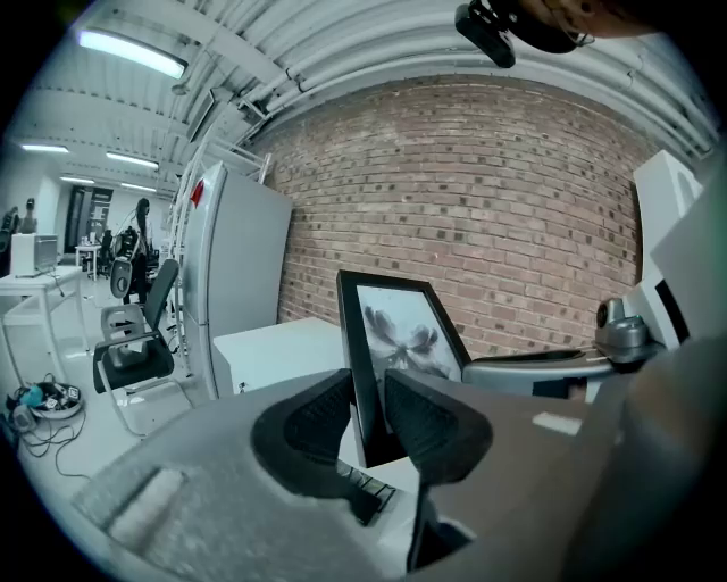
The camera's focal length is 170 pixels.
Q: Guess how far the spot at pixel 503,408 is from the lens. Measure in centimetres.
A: 4.4 centimeters or so.
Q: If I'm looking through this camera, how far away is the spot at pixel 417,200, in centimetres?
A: The camera is 77.0 centimeters from the spot at pixel 417,200.
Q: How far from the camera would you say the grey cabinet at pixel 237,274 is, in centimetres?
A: 83.3 centimeters.
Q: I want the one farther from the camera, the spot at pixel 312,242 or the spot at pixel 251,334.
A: I'd go with the spot at pixel 312,242.
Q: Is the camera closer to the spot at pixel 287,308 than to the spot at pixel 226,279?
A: no
